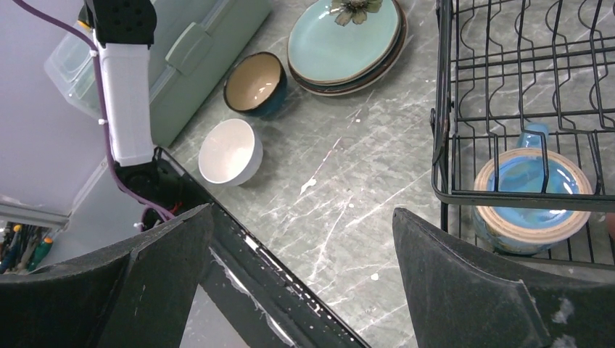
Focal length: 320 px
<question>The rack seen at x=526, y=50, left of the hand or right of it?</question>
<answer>Right.</answer>
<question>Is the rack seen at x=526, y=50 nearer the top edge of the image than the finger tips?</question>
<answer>Yes.</answer>
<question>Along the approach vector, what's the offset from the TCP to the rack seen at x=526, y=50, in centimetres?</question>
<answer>32.0 cm.</answer>
